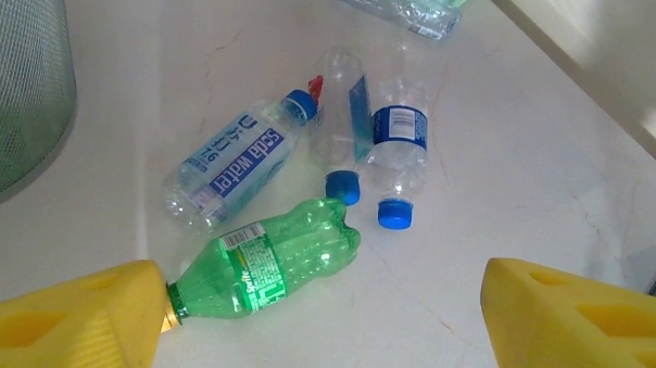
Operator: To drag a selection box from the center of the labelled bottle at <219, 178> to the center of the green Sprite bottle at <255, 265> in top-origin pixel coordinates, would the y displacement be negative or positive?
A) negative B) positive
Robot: B)
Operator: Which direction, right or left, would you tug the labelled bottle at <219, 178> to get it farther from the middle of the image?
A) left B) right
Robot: A)
